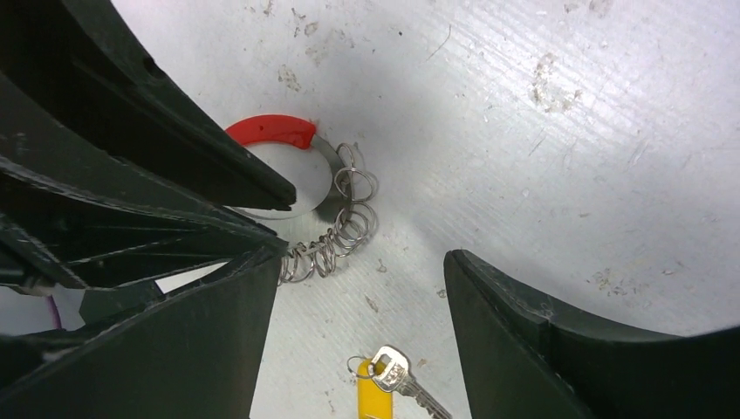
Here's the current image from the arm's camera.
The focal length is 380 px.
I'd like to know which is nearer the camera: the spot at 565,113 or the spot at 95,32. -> the spot at 95,32
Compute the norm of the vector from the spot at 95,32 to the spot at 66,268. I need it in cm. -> Looks like 8.3 centimetres.
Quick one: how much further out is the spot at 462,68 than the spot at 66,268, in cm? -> Roughly 4.7 centimetres farther from the camera.
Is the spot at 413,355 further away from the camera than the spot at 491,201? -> Yes.
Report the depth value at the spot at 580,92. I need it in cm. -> Roughly 15.9 centimetres from the viewpoint.
